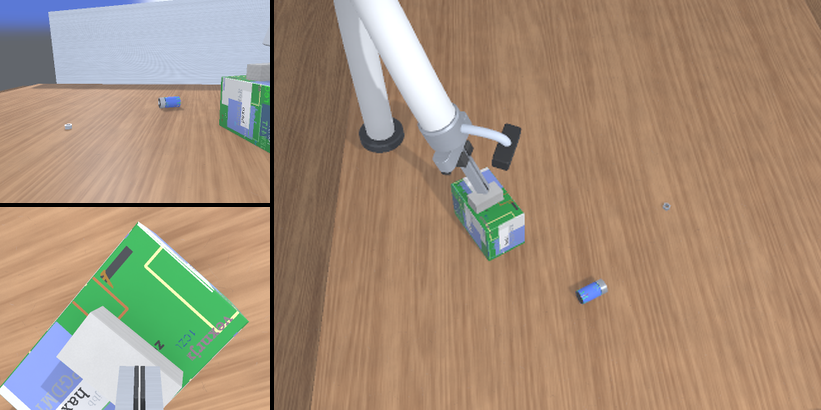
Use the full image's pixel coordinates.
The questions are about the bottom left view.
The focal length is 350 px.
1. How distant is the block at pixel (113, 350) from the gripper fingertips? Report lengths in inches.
The fingertips are 1.3 in from the block at pixel (113, 350).
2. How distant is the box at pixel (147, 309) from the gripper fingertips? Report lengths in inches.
The fingertips are 2.2 in from the box at pixel (147, 309).
